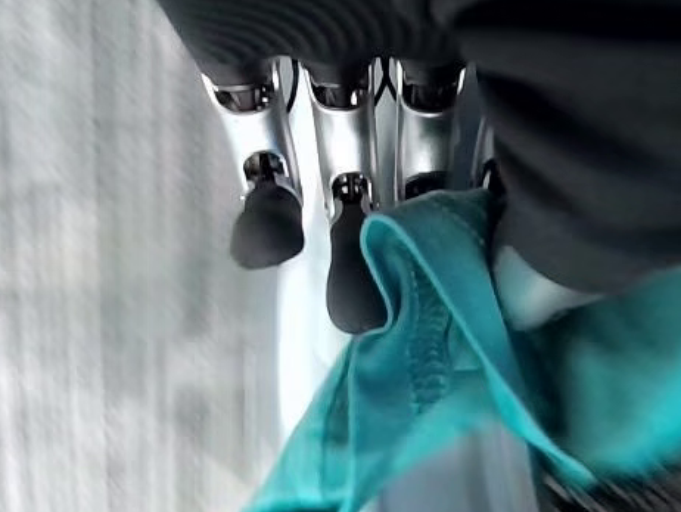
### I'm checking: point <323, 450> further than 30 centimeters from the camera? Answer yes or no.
No.

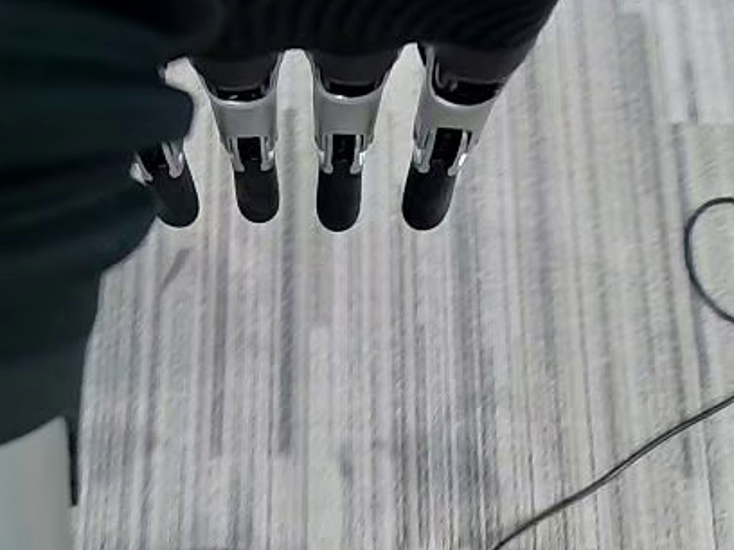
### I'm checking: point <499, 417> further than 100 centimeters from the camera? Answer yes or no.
No.

